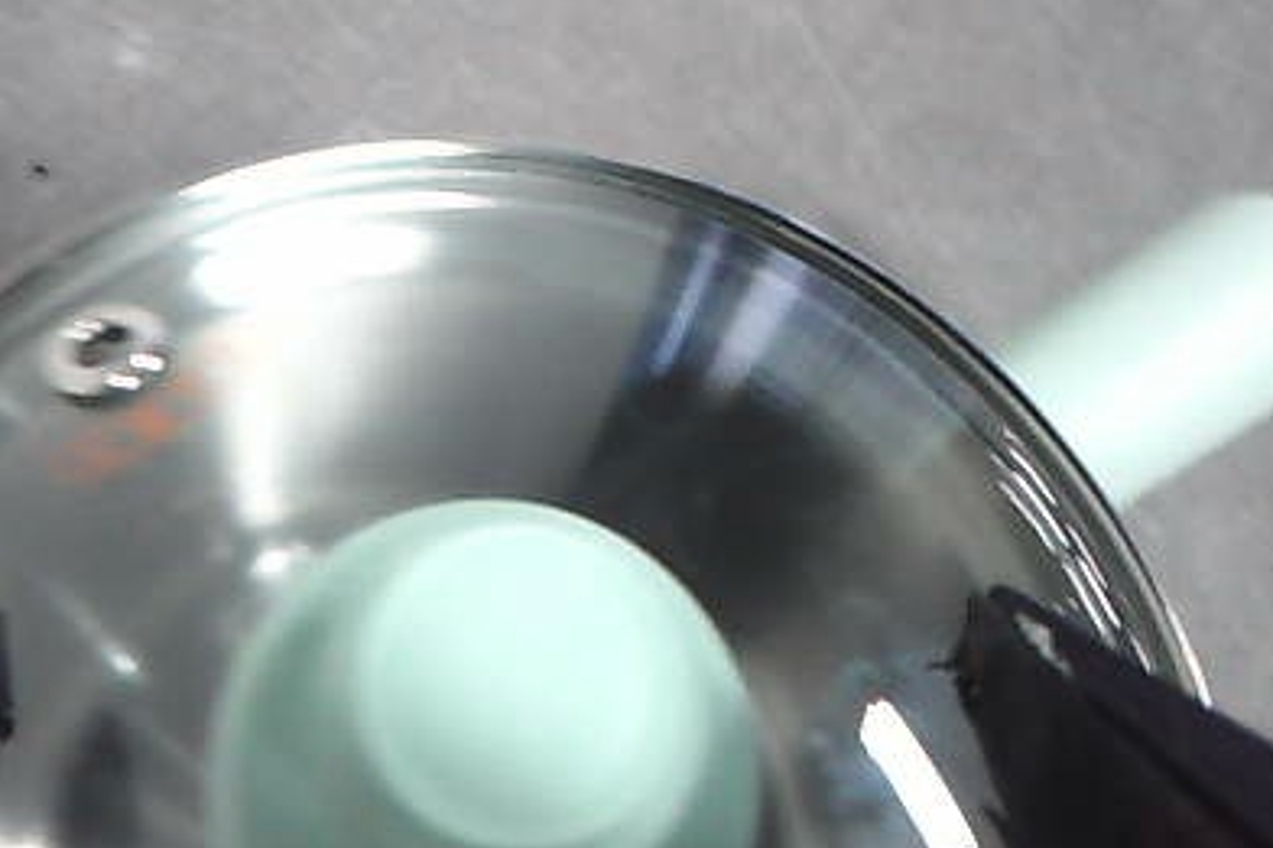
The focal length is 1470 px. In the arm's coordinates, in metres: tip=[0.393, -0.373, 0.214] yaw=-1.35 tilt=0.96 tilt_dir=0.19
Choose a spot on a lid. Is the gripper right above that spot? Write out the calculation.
Lid: pixel (310, 349)
Going straight down, the gripper lands at: (500, 641)
Offset right in the picture ~ -0.021 m
Offset up in the picture ~ 0.052 m
Picture right, in the arm's axes = (cos(yaw), sin(yaw)) = (cos(-1.35), sin(-1.35)) = (0.219, -0.976)
Picture up, in the arm's axes = (-sin(yaw), cos(yaw)) = (0.976, 0.219)
Move = offset right * picture right + offset up * picture up = -0.021 * (0.219, -0.976) + 0.052 * (0.976, 0.219) = (0.046, 0.032) m
New position = tip + move = (0.393, -0.373) + (0.046, 0.032) = (0.439, -0.341) m
Distance to move = sqrt(0.046**2 + 0.032**2) = 0.056 m
Lined up (within 0.02 m)? 0.056 >= 0.02, so no
